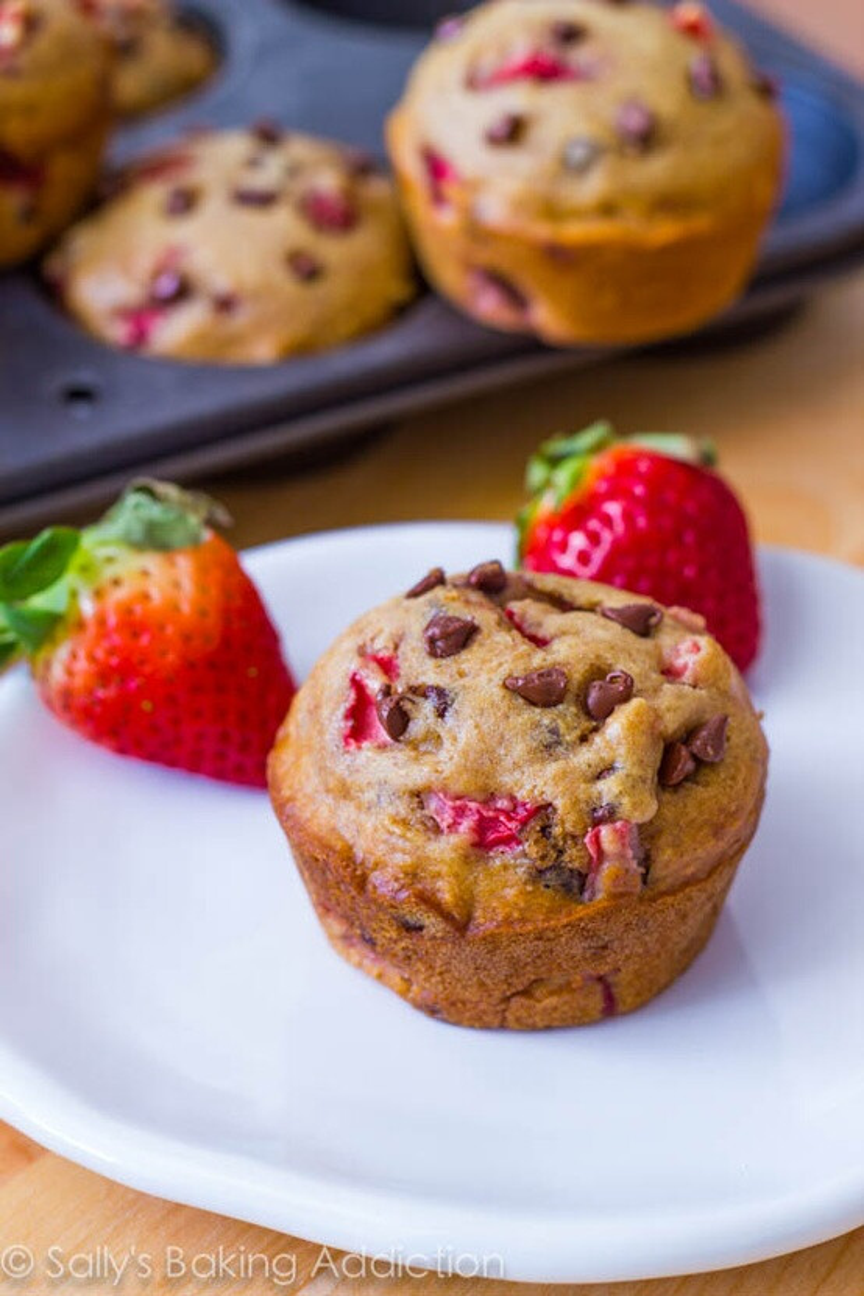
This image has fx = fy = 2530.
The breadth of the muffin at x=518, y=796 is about 7cm.
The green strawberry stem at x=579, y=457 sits 41cm from the camera.
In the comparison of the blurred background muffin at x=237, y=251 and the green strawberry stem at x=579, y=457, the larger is the blurred background muffin.
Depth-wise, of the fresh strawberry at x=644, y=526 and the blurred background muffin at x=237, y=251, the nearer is the fresh strawberry.
